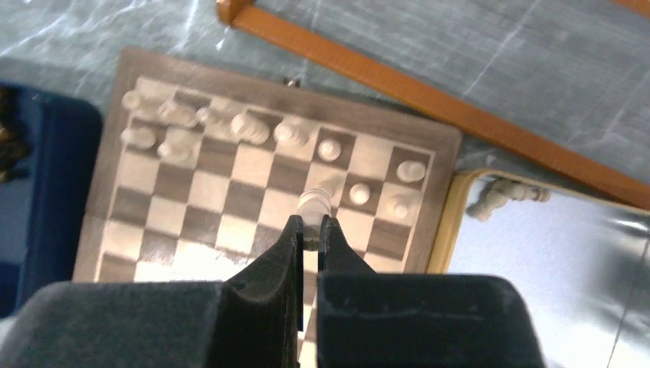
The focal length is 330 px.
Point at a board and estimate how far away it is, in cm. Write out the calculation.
Location: (195, 212)
Opposite edges: (96, 173), (432, 238)
Size in the image = sqrt((432 - 96)**2 + (238 - 173)**2) = 342 px
Physical size ~ 28.7 cm
Distance = focal length * physical size / size in the image = 330 * 28.7 / 342 = 27.7 cm
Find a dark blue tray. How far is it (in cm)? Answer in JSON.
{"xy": [57, 120], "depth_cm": 25.4}
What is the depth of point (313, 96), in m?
0.269
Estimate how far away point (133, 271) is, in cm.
28.2
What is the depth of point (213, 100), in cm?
27.2
